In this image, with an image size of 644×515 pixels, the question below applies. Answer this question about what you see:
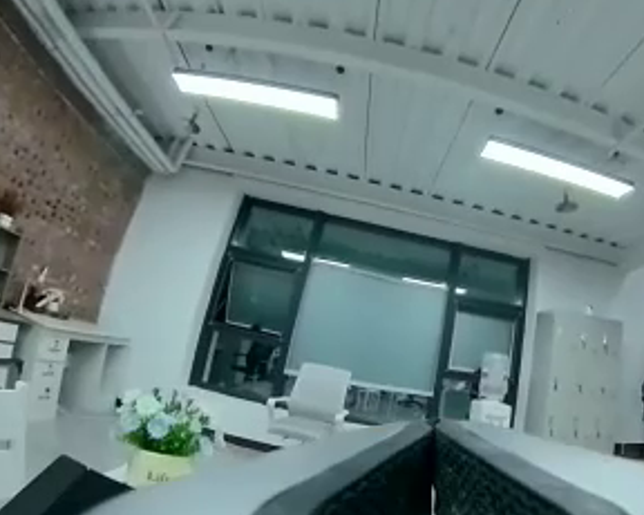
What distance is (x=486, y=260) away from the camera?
3706 millimetres

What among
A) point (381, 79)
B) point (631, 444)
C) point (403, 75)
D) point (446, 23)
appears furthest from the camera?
point (631, 444)

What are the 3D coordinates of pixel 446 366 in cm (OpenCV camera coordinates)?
(130.3, 120.8, 340.1)

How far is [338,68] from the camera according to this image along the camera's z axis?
7.198ft

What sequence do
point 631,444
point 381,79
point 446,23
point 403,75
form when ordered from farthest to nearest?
point 631,444
point 381,79
point 403,75
point 446,23

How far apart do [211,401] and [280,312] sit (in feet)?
3.78

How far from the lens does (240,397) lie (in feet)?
11.24

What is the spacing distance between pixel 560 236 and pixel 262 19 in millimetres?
3707

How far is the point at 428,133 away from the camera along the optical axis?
2.57 meters

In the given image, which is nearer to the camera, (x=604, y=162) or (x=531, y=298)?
(x=604, y=162)

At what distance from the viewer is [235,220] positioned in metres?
3.97

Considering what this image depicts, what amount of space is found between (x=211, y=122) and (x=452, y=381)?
370.0 centimetres

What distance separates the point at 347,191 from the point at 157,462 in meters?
3.33

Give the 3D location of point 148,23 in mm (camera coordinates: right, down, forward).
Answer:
(-1264, -1535, 2043)

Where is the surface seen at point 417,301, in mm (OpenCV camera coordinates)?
(1047, 500, 3665)

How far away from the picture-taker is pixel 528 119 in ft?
6.55

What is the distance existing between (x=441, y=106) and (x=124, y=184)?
331.9 cm

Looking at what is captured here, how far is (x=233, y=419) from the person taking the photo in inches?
127.53

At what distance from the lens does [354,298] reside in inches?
147.06

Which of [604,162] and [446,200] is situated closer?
[604,162]

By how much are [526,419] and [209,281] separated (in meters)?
3.59

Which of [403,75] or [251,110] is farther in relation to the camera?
[251,110]

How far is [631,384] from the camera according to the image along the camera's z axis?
2.69 m
